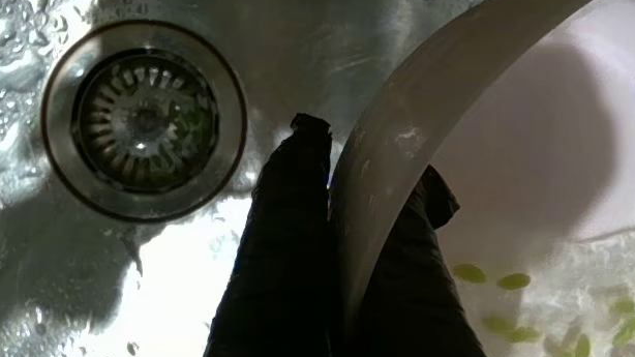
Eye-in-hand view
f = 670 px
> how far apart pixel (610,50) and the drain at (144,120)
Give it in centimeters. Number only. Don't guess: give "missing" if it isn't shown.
30.0
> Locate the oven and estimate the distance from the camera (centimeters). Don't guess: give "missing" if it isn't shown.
missing
